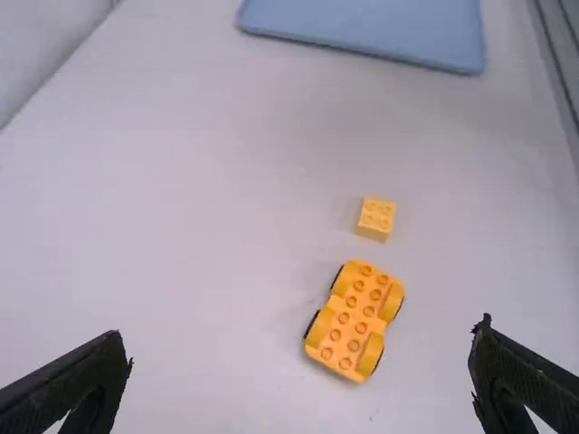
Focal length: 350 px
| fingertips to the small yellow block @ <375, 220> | 10.3 in. |
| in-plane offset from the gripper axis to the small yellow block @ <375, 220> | Right: 3.0 in and down: 3.1 in. |
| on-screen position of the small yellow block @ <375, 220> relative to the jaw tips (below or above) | Above. |
